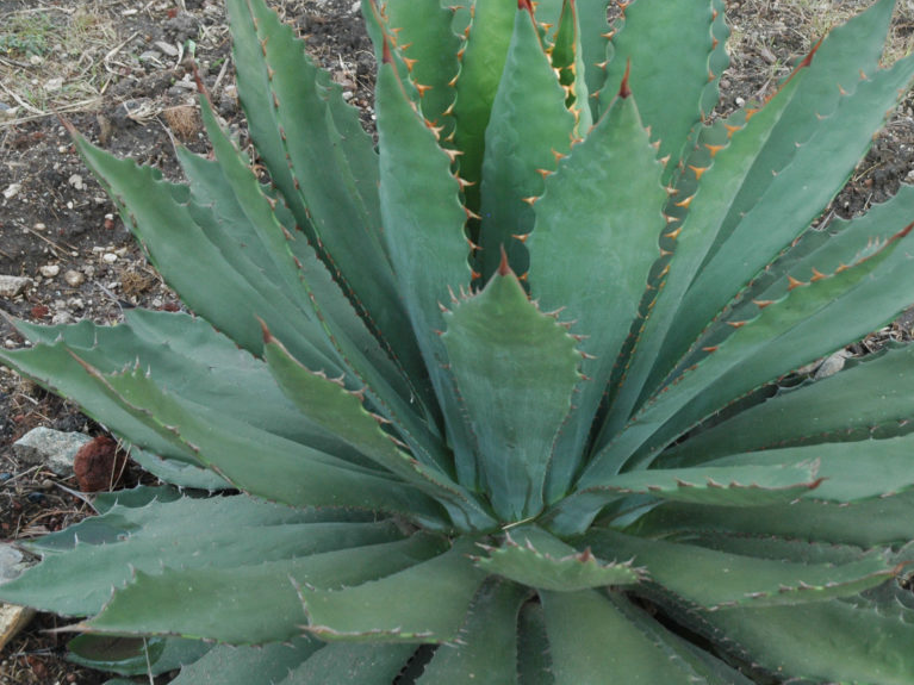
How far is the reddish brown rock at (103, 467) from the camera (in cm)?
182.9
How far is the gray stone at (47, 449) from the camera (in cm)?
187.5
